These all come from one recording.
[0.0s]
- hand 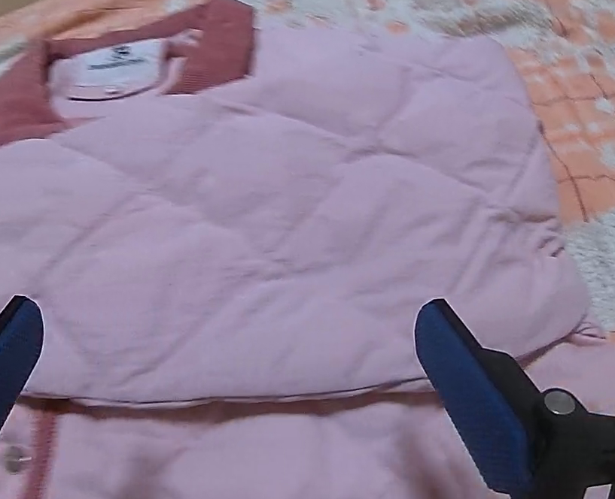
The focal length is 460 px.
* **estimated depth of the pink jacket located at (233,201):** 8.0 inches.
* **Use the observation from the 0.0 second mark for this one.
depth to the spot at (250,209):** 7.9 inches.
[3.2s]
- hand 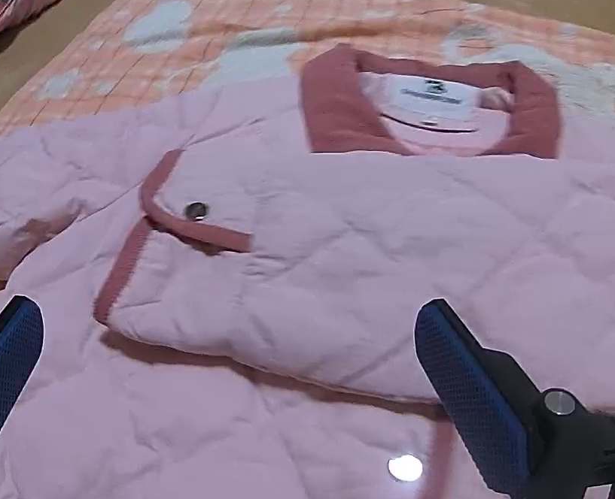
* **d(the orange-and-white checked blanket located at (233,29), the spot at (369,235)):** 14.8 inches.
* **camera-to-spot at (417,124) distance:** 14.3 inches.
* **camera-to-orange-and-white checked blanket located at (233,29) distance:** 19.7 inches.
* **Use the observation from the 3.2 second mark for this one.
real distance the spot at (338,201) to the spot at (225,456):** 6.1 inches.
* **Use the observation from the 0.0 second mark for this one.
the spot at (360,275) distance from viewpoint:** 7.1 inches.
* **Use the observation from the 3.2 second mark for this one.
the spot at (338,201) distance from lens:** 10.6 inches.
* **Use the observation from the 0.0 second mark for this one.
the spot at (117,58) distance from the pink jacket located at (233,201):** 8.5 inches.
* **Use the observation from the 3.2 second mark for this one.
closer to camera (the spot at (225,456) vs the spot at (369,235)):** The spot at (225,456).
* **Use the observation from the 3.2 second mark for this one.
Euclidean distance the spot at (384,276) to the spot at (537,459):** 6.7 inches.
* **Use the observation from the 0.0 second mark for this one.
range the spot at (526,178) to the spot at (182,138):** 6.7 inches.
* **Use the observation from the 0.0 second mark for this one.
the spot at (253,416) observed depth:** 6.8 inches.
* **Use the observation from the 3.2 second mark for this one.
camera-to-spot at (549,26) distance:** 18.5 inches.
